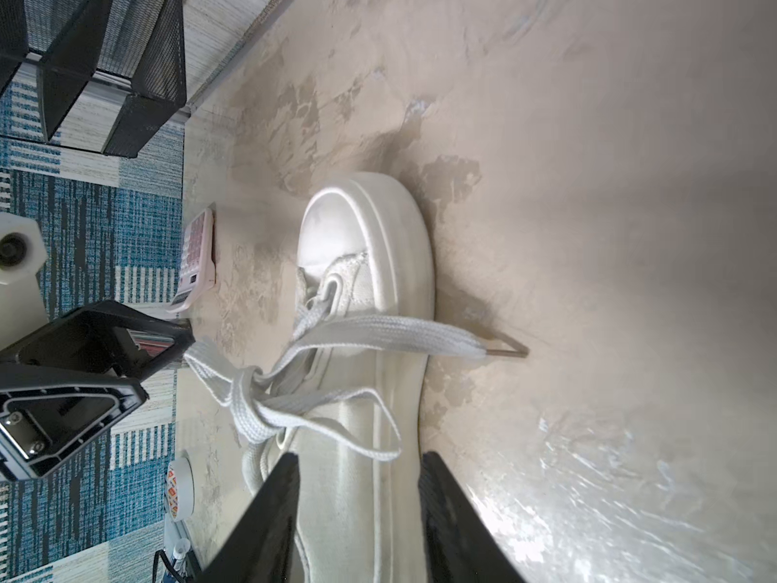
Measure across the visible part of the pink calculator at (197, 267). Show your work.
Actual span ≈ 14.3 cm
Opposite edges: (189, 307), (210, 205)
Span in pixels = √((210 − 189)² + (307 − 205)²) = 104 px
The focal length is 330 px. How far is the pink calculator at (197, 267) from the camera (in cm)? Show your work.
Distance = focal length × actual span / span in pixels = 330 × 14.3 / 104 = 45.4 cm
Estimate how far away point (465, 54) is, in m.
0.176
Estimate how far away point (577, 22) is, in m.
0.136
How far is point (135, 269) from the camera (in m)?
0.662
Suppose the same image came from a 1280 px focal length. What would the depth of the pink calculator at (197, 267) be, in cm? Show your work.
Distance = focal length × actual span / span in pixels = 1280 × 14.3 / 104 = 176.0 cm
